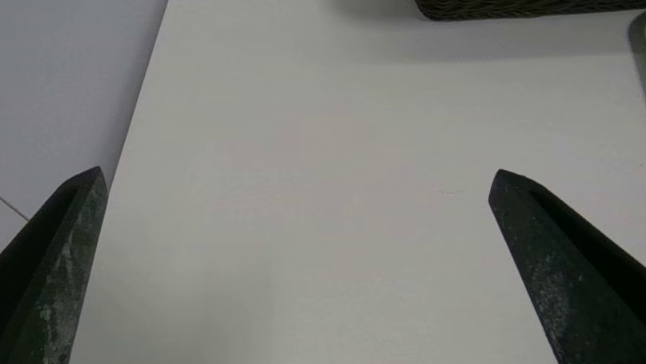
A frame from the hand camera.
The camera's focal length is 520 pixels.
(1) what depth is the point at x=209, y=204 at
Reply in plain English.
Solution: The z-distance from the camera to the point at x=209, y=204 is 15.9 in.
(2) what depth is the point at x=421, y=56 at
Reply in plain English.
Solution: The z-distance from the camera to the point at x=421, y=56 is 18.2 in.
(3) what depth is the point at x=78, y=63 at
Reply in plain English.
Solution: The z-distance from the camera to the point at x=78, y=63 is 15.6 in.
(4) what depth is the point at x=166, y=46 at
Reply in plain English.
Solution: The z-distance from the camera to the point at x=166, y=46 is 20.0 in.
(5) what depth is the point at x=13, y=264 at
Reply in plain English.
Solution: The z-distance from the camera to the point at x=13, y=264 is 3.2 in.
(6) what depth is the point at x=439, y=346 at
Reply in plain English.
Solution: The z-distance from the camera to the point at x=439, y=346 is 13.1 in.
